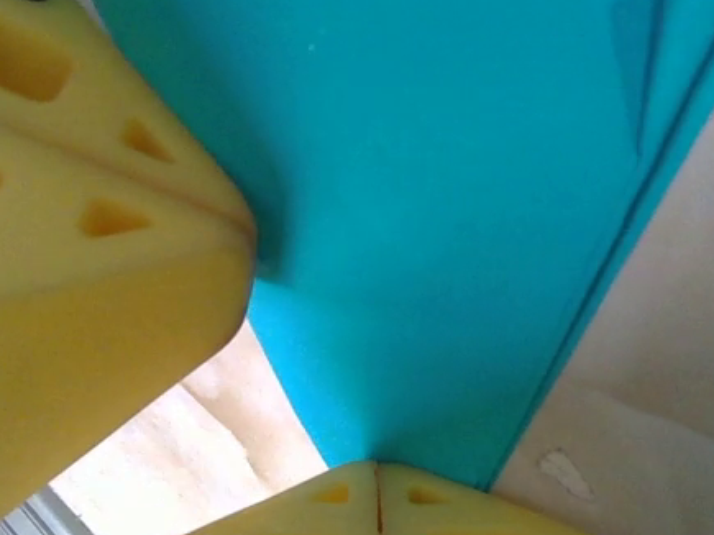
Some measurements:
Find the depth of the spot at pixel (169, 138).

6.6 centimetres

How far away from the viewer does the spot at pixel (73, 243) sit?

5.2 centimetres

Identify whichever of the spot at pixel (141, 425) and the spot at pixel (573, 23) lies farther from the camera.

The spot at pixel (141, 425)

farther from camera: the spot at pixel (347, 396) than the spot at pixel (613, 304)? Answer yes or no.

Yes

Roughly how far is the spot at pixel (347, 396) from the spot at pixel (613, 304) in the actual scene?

3.8 centimetres

